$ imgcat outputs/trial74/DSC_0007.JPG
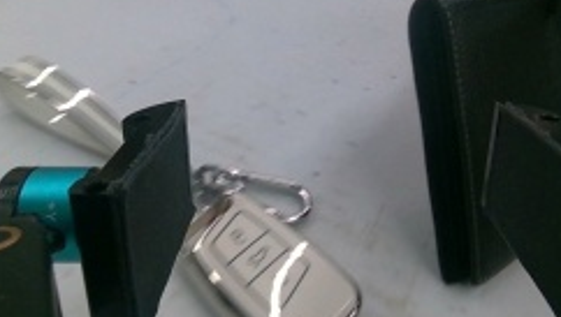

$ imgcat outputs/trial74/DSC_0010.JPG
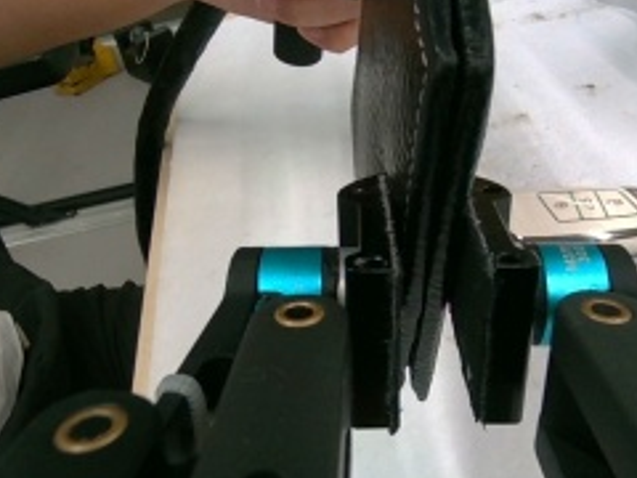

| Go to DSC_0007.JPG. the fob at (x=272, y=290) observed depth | 167mm. |
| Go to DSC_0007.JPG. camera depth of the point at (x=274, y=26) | 331mm. |
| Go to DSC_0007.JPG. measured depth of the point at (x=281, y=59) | 303mm. |
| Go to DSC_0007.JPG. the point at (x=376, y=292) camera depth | 194mm. |
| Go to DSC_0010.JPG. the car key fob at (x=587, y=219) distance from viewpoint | 224mm. |
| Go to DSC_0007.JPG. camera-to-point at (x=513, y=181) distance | 94mm. |
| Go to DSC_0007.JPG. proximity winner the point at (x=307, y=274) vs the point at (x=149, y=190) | The point at (x=149, y=190). |
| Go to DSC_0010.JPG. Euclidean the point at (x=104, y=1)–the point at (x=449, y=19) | 311mm. |
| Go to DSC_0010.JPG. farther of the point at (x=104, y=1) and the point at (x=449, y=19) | The point at (x=104, y=1). |
